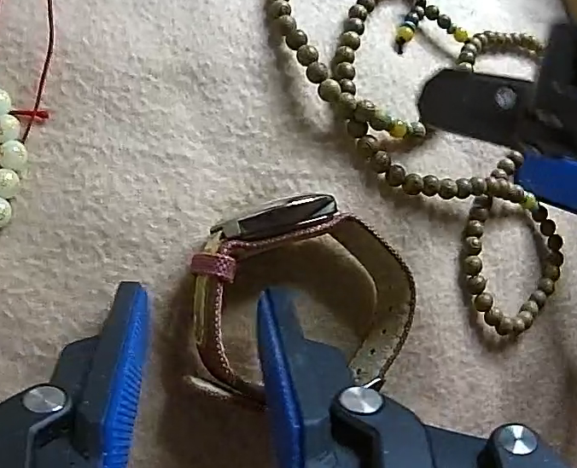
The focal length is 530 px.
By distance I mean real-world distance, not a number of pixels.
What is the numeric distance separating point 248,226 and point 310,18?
0.085 metres

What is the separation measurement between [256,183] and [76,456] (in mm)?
95

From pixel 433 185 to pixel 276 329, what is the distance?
86 mm

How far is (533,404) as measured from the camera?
0.179 m

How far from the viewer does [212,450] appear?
130 mm

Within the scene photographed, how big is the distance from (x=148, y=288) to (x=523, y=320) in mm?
131

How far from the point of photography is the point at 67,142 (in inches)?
5.04

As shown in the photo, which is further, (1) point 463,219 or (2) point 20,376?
(1) point 463,219

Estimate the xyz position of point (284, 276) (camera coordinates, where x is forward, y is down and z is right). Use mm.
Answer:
(145, 12, -1)

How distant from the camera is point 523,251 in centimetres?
18.8

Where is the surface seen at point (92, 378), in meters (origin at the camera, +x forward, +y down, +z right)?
(0.084, 0.026, -0.033)

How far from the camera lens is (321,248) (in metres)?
0.151

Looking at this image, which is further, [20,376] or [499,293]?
[499,293]

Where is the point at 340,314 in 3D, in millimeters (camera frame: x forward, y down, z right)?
(151, 23, 15)

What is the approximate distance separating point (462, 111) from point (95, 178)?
102 mm

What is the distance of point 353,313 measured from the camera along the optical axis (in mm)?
152

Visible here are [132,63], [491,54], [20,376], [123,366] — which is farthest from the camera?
[491,54]

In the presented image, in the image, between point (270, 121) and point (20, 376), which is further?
point (270, 121)

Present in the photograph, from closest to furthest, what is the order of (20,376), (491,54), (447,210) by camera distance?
(20,376)
(447,210)
(491,54)

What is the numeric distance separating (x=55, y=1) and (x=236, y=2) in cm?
5.8

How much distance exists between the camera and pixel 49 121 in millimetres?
127

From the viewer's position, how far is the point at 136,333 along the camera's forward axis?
0.104m

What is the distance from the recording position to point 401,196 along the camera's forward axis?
0.550 feet
